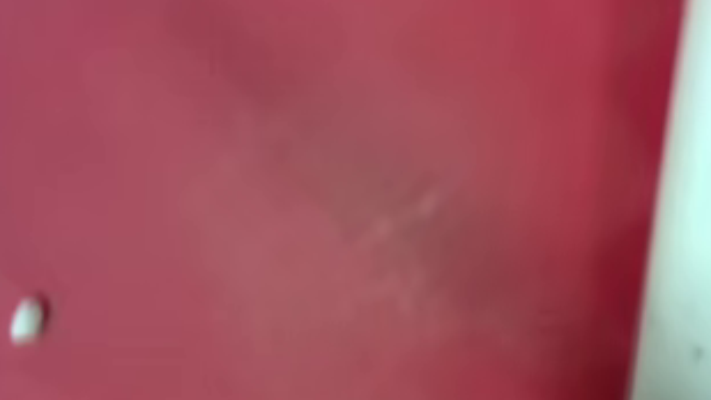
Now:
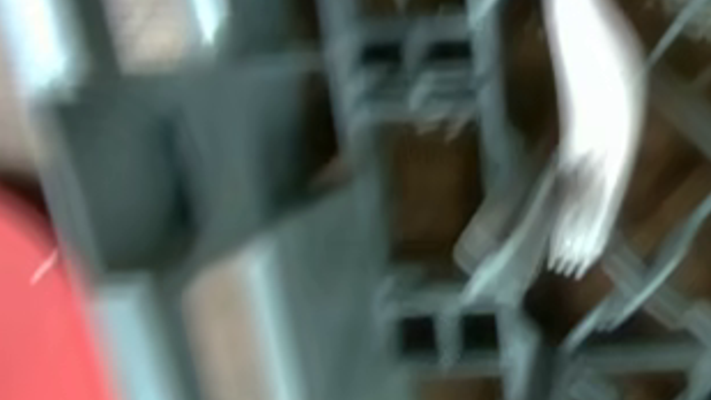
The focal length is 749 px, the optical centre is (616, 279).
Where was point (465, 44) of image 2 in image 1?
out of view
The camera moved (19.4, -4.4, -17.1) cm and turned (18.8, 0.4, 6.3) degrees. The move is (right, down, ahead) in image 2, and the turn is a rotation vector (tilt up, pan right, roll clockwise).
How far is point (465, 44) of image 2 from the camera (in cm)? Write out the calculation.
Same point in image 1: out of view, so can't triangulate
Depth by eye ≈ 18.7 cm
